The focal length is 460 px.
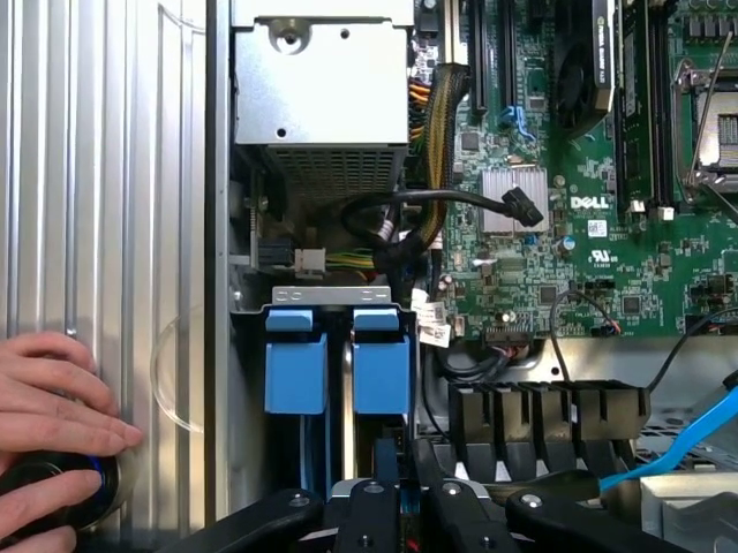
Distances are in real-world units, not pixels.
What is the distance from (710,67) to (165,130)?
400 mm

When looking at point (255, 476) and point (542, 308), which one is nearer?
point (255, 476)

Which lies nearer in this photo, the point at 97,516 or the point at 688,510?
the point at 688,510

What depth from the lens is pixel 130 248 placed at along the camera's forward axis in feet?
1.098

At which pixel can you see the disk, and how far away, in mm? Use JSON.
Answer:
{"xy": [382, 365], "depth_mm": 172}

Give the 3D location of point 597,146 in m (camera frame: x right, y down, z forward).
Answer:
(0.163, -0.096, 0.319)

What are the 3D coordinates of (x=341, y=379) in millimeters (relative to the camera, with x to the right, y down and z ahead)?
(-10, 39, 180)

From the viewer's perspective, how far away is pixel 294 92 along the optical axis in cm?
16.5

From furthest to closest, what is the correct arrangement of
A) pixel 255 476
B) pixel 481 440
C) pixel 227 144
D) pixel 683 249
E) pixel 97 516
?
1. pixel 683 249
2. pixel 97 516
3. pixel 481 440
4. pixel 255 476
5. pixel 227 144

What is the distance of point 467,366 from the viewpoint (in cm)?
31.8

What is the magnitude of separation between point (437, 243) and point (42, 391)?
9.84 inches

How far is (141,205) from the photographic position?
336 mm

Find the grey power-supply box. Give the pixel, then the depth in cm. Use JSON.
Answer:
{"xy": [323, 81], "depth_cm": 16.5}

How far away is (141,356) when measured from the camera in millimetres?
331

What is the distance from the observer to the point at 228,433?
15.8 centimetres

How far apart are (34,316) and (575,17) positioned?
0.418 meters

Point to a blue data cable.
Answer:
(680,451)

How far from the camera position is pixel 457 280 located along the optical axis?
1.026 feet

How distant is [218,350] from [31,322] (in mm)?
261

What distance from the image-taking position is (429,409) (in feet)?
1.030
